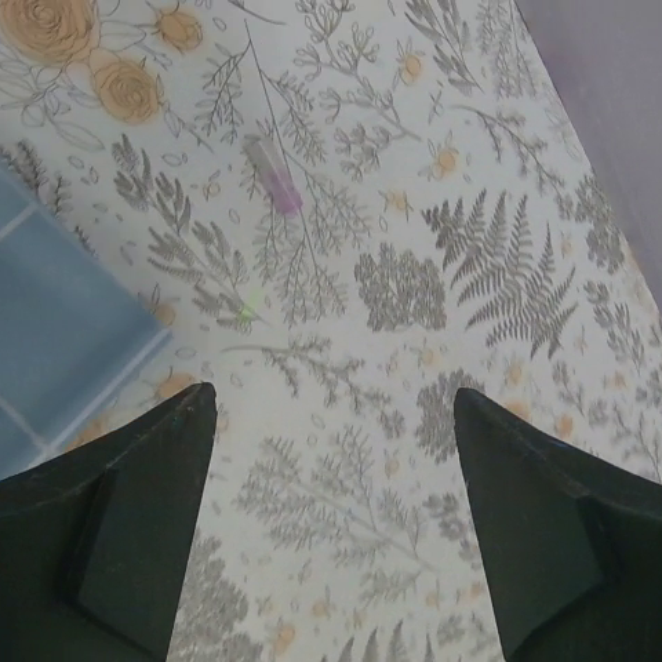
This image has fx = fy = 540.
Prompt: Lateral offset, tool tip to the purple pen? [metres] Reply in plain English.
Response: From here, 0.04 m to the left.

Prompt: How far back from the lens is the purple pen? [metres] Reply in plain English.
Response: Around 0.28 m.

